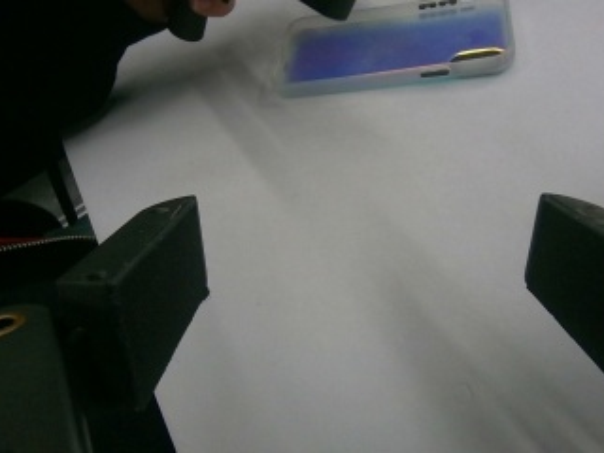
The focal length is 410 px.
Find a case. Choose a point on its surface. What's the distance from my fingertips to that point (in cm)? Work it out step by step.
Where the fingertips would meet: pixel (369, 250), depth ≈ 11.2 cm
Case: pixel (399, 46), depth ≈ 26.3 cm
Ahead = object depth − fingertip depth = 26.3 − 11.2 = 15.1 cm
Right of the fingertips ≈ 3.1 cm
Down from the fingertips ≈ -12.2 cm
Total distance = √(ahead² + right² + down²) = √(15.1² + 3.1² + (-12.2)²) = 19.7 cm
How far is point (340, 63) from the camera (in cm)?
26.9
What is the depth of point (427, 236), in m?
0.183
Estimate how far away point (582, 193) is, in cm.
17.5
